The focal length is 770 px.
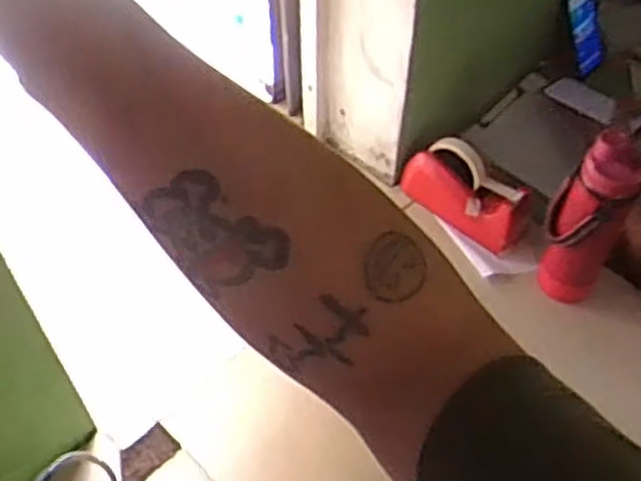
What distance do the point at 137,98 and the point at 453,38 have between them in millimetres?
1008

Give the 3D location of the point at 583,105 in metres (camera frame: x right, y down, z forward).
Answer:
(0.441, -0.227, 1.294)

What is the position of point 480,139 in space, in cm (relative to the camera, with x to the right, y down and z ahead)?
(28.0, -17.7, 134.7)

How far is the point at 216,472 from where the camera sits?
37.54 inches

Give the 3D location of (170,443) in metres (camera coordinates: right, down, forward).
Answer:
(-0.186, 0.253, 0.954)

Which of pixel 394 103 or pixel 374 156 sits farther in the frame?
pixel 374 156

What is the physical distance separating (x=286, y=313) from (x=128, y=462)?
2.383ft

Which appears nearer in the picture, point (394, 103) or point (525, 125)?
point (394, 103)

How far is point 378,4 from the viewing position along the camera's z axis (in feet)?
3.209

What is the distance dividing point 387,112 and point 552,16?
37.5 cm

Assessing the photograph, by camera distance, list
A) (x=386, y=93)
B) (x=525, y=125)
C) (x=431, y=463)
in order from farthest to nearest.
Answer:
1. (x=525, y=125)
2. (x=386, y=93)
3. (x=431, y=463)

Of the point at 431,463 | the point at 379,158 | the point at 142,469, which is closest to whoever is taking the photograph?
the point at 431,463

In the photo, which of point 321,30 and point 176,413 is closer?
point 176,413

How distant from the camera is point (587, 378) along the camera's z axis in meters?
1.075

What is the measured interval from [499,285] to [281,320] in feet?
2.803

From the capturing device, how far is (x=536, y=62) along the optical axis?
1308 millimetres

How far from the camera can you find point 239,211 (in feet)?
0.930

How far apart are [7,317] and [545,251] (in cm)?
73.9

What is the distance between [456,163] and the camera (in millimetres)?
1136

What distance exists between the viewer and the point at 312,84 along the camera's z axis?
3.865 feet

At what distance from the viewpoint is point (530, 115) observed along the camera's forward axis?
4.391 ft

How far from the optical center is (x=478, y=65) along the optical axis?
125.6 cm

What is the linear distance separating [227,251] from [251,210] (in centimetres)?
1.9
